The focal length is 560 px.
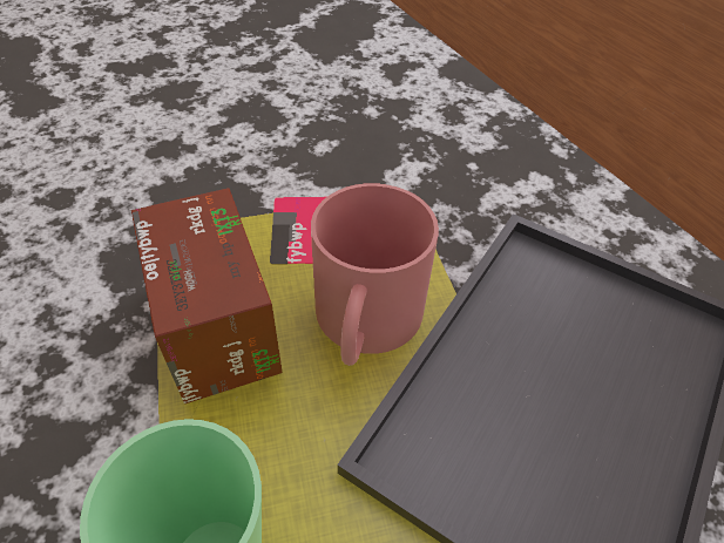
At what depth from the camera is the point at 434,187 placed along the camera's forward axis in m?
0.56

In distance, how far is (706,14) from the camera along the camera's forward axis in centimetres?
63.5

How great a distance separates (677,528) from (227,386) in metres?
0.30

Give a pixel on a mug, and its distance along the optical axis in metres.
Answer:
(374, 243), 0.453 metres

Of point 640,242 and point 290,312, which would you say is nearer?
point 290,312

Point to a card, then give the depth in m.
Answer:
(292, 230), 0.507 m

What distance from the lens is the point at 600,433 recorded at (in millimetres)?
383

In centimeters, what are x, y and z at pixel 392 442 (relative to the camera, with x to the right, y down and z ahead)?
(2.0, 11.5, 37.4)

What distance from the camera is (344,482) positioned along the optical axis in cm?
35.8

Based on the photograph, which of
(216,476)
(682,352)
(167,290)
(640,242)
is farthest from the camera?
(640,242)

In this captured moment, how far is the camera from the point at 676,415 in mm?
393

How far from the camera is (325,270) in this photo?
0.37 metres

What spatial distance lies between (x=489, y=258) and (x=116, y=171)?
1.229 feet

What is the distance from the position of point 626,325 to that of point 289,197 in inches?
12.42

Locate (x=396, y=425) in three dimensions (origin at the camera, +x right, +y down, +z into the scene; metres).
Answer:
(0.023, 0.105, 0.382)

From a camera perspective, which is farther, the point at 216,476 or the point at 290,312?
the point at 290,312

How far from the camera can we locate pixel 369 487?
0.34 m

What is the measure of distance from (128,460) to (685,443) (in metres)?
0.35

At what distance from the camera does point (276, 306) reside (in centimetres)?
45.0

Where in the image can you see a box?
[205,294]
